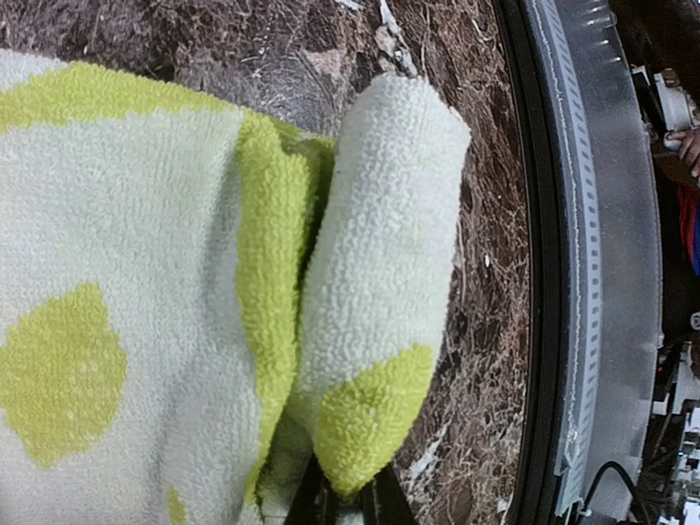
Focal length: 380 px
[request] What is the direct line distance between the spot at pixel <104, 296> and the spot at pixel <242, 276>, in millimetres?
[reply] The distance is about 29 mm.
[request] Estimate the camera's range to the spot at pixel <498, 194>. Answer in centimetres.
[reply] Depth: 16.8 cm.
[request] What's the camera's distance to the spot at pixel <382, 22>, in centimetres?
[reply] 13.2 cm, roughly.
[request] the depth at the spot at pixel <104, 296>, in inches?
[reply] Looks like 2.6 in.
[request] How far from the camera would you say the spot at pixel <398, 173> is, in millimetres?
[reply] The depth is 71 mm.
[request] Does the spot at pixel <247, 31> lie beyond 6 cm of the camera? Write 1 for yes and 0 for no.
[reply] 1
